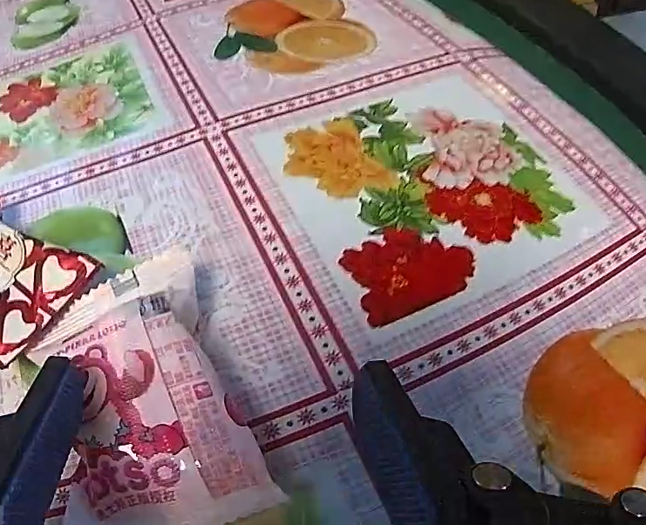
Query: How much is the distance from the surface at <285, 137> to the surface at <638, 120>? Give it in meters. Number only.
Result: 0.160
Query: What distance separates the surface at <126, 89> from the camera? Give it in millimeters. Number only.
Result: 222
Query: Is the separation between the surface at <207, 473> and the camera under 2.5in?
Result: no
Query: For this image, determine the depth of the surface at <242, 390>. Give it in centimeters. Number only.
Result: 13.4
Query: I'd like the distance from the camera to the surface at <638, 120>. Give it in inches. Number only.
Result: 8.1
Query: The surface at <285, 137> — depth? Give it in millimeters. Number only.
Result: 196
